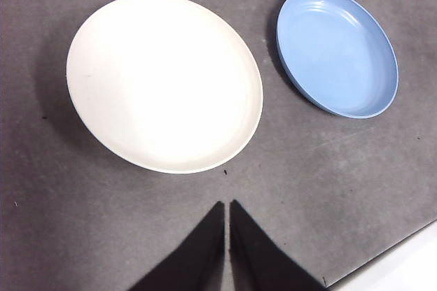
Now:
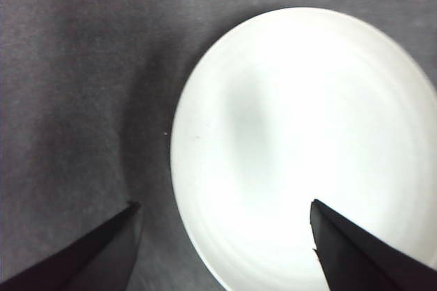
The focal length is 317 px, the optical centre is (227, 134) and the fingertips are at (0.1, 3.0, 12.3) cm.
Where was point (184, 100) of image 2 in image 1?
[75, 49]
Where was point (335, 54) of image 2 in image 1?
[182, 23]
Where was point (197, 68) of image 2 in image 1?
[82, 29]
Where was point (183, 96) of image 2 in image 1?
[74, 46]
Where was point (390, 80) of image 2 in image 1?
[223, 38]
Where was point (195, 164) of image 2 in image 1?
[89, 92]
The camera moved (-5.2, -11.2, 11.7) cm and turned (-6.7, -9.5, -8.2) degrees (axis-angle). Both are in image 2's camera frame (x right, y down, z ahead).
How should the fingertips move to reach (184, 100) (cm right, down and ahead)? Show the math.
Match in image 1: (75, 49)
Lens distortion: small
Corrected for the turn = (75, 49) rotated by (6.7, 9.5, 8.2) degrees = (146, -3)
Disparity in y = -3 - 100 = -103 px
Pixels from centre = -3 - 134 = -137 px
Depth = (focal length * move down - pixels from centre * move ahead) / disparity = (317 * (-11.2) - (-137) * 11.7) / (-103) = (-3550.4 - (-1602.9)) / (-103) = -1947.5 / (-103) = 18.9 cm
Right of the camera = (x - centre x) * depth / focal length = (184 - 227) * 18.9 / 317 = -2.6 cm
Down from the camera = (y - centre y) * depth / focal length = (100 - 134) * 18.9 / 317 = -2.0 cm
Offset = (right, down, depth) - fingertips = (-2.6, -2.0, 18.9) - (0.1, 3.0, 12.3) = (-2.7, -5.0, 6.6) cm
Between the fingers? no
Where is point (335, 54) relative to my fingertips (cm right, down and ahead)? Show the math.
Match in image 1: (182, 23)
Lens distortion: small
Corrected for the turn = (182, 23) rotated by (6.7, 9.5, 8.2) degrees = (254, -22)
Disparity in x = 254 - 335 = -81 px
Pixels from centre = 254 - 227 = 27 px
Depth = (focal length * move right - pixels from centre * move ahead) / disparity = (317 * (-5.2) - 27 * 11.7) / (-81) = (-1648.4 - 315.9) / (-81) = -1964.3 / (-81) = 24.3 cm
Right of the camera ~ 8.2 cm
Down from the camera ~ -6.0 cm
Offset = (right, down, depth) - fingertips = (8.2, -6.0, 24.3) - (0.1, 3.0, 12.3) = (8.1, -9.0, 12.0) cm
Between the fingers? no
